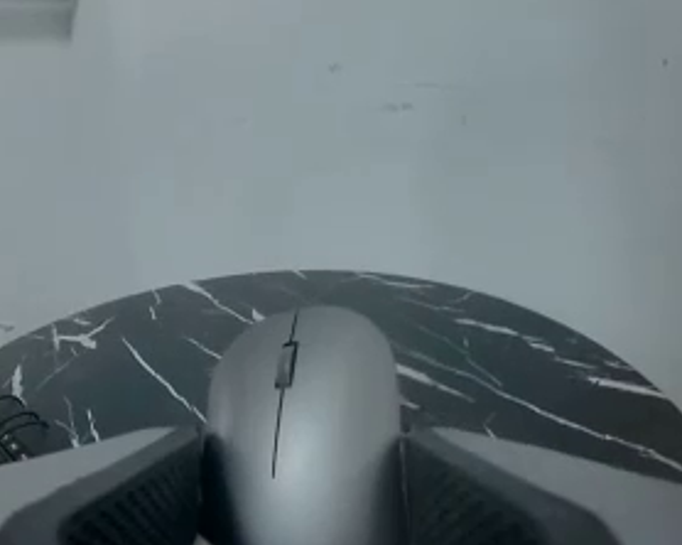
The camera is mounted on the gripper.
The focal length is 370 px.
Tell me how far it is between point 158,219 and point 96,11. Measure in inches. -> Somewhere around 34.0 in.
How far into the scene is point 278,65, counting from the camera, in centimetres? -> 66.2 cm.
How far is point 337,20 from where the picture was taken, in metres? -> Estimated at 0.563 m.
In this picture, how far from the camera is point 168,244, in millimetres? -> 1086 mm from the camera.
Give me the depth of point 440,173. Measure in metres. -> I'd estimate 0.554 m.
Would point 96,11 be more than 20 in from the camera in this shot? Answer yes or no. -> yes
